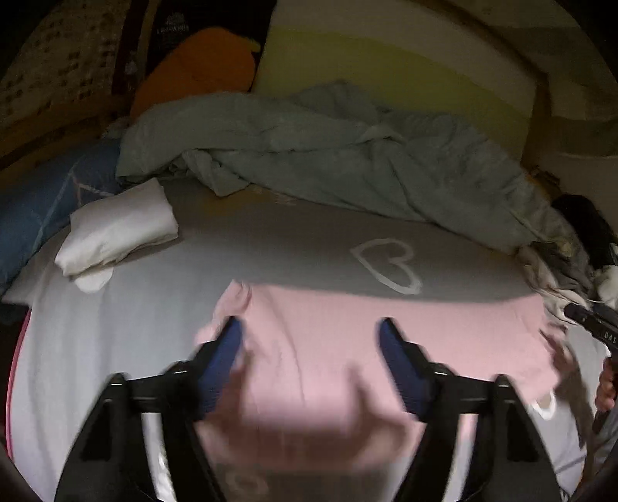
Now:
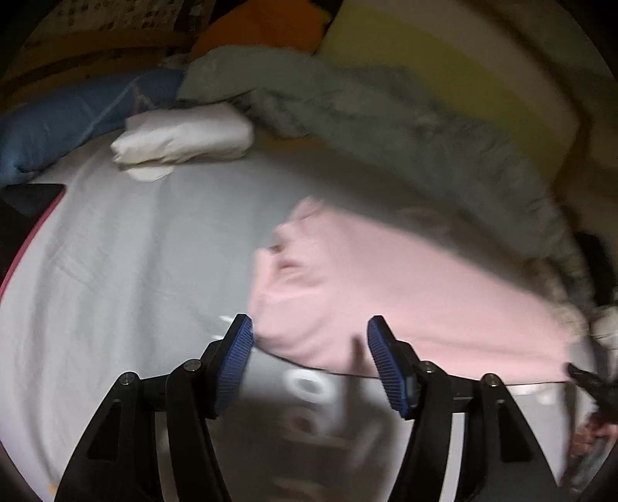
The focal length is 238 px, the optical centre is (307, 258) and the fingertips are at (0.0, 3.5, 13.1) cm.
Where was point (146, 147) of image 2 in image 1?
[82, 258]
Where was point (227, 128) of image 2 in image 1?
[150, 218]
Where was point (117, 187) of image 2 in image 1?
[69, 301]
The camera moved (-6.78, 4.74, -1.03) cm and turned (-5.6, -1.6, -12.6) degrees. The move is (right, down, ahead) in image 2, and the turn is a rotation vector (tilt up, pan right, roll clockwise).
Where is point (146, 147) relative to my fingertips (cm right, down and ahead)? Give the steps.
Match in image 1: (82, 258)
Lens distortion: too large to triangulate
Estimated depth ≈ 20.1 cm
Right of the camera ≈ -18.1 cm
Down from the camera ≈ -12.4 cm
From the fingertips = (right, down, depth) - fingertips = (-18.1, -12.4, 20.1) - (0.0, 3.5, 13.1) = (-18.1, -15.9, 7.0) cm
If I closed now, would that point be between the fingertips? no
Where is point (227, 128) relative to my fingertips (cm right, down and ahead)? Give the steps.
Match in image 1: (150, 218)
Lens distortion: too large to triangulate
Estimated depth ≈ 25.1 cm
Right of the camera ≈ -9.9 cm
Down from the camera ≈ -16.1 cm
From the fingertips = (right, down, depth) - fingertips = (-9.9, -16.1, 25.1) - (0.0, 3.5, 13.1) = (-9.9, -19.6, 12.0) cm
If I closed now, would that point be between the fingertips? no
